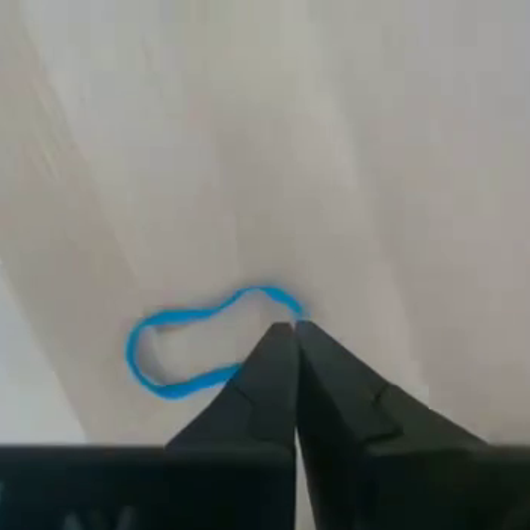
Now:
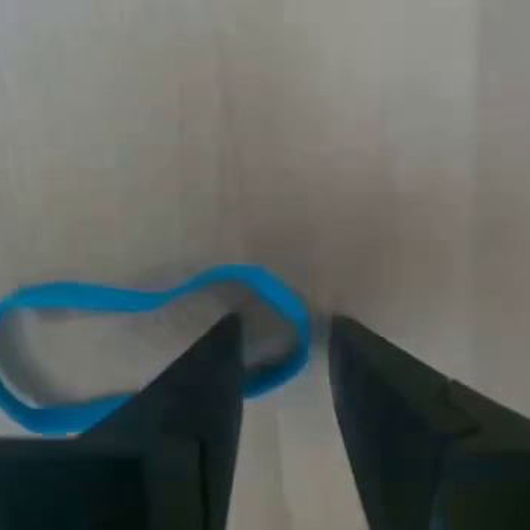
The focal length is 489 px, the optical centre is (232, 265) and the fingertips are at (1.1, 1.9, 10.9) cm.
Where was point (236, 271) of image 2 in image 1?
[255, 284]
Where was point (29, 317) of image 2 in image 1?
[151, 332]
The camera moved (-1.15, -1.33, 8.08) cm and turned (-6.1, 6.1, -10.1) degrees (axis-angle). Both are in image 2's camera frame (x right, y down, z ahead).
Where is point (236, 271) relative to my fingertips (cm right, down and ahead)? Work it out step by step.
Match in image 1: (255, 284)
Lens distortion: small
Without the rotation = (255, 284) rotated by (6.1, -6.1, 10.1) degrees = (204, 231)
Disparity in y = 231 - 271 = -40 px
Pixels from centre = 231 - 265 = -34 px
Depth = (focal length · move down - pixels from centre · move ahead) / disparity = (489 · (-1.33) - (-34) · 8.08) / (-40) = (-650.37 - (-274.72)) / (-40) = -375.65 / (-40) = 9.4 cm
Right of the camera = (x - centre x) · depth / focal length = (236 - 232) · 9.4 / 489 = 0.1 cm
Down from the camera = (y - centre y) · depth / focal length = (271 - 265) · 9.4 / 489 = 0.1 cm
From the fingertips = (right, down, depth) - fingertips = (0.1, 0.1, 9.4) - (1.1, 1.9, 10.9) = (-1.0, -1.8, -1.5) cm
Would closing now pinch that exact spot? no
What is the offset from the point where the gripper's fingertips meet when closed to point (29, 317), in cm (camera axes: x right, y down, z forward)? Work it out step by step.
Match in image 1: (151, 332)
Lens distortion: small
Without the rotation = (151, 332) rotated by (6.1, -6.1, 10.1) degrees = (91, 261)
Disparity in x = 91 - 29 = 62 px
Pixels from centre = 91 - 232 = -141 px
Depth = (focal length · move right - pixels from centre · move ahead) / disparity = (489 · (-1.15) - (-141) · 8.08) / 62 = (-562.35 - (-1139.28)) / 62 = 576.93 / 62 = 9.3 cm
Right of the camera = (x - centre x) · depth / focal length = (29 - 232) · 9.3 / 489 = -3.9 cm
Down from the camera = (y - centre y) · depth / focal length = (317 - 265) · 9.3 / 489 = 1.0 cm
From the fingertips = (right, down, depth) - fingertips = (-3.9, 1.0, 9.3) - (1.1, 1.9, 10.9) = (-5.0, -0.9, -1.6) cm
Would closing now pinch that exact spot? maybe
